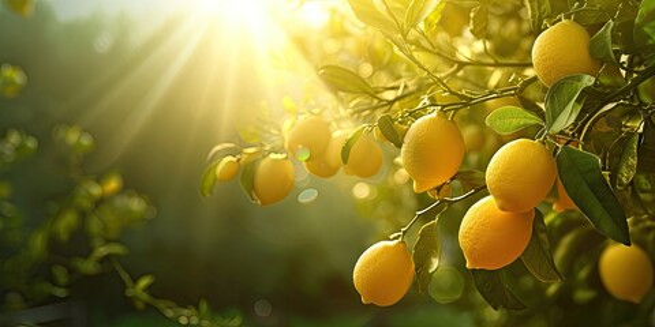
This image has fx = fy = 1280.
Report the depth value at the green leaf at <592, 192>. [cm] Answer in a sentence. The range from the camera to the green leaf at <592, 192> is 120 centimetres.
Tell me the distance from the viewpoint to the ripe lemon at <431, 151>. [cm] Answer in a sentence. The estimated depth of the ripe lemon at <431, 151> from the camera is 133 centimetres.
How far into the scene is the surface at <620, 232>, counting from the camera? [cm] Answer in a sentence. The photo places the surface at <620, 232> at a depth of 118 centimetres.
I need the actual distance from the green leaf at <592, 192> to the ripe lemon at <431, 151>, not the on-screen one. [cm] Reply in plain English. Straight-line distance, the green leaf at <592, 192> to the ripe lemon at <431, 151>: 20 centimetres.
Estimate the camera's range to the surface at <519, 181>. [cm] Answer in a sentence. The z-distance from the camera to the surface at <519, 181> is 123 centimetres.
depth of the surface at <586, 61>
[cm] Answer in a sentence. The z-distance from the camera to the surface at <586, 61> is 133 centimetres.
